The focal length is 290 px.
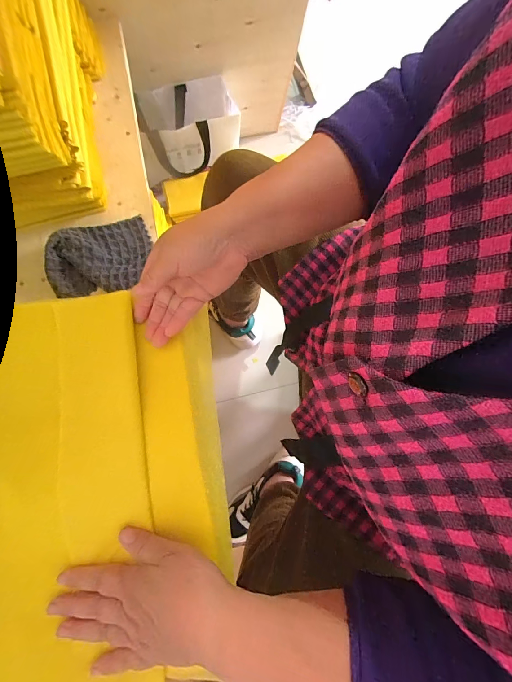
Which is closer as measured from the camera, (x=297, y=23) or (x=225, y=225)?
(x=225, y=225)

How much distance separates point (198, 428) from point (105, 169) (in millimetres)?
428

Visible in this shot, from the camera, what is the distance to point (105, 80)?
50.5 cm

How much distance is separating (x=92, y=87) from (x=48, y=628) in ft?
2.407

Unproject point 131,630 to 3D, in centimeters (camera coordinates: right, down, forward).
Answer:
(-10.3, 23.9, 23.7)

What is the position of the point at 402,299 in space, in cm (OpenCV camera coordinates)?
(7.8, -2.2, 15.3)

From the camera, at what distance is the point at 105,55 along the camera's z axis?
1.712 ft

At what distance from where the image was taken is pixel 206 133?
2.505 feet

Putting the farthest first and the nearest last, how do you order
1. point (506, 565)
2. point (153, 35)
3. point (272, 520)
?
point (153, 35) → point (272, 520) → point (506, 565)

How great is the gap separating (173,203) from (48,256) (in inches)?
20.16

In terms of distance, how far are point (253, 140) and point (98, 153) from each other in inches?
28.45

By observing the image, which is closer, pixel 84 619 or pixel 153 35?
pixel 84 619

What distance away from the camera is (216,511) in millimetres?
275

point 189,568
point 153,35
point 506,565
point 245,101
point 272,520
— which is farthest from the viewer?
point 245,101

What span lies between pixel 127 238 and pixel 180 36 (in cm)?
55.1

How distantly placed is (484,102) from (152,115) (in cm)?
92.1

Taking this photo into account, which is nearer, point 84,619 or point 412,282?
point 412,282

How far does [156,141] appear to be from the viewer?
0.770 meters

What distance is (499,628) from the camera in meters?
0.128

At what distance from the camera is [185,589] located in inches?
8.81

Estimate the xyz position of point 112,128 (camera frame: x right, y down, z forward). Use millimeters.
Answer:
(-238, -354, 477)

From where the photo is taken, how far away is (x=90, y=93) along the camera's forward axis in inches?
19.12

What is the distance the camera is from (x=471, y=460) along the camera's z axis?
13.8 centimetres
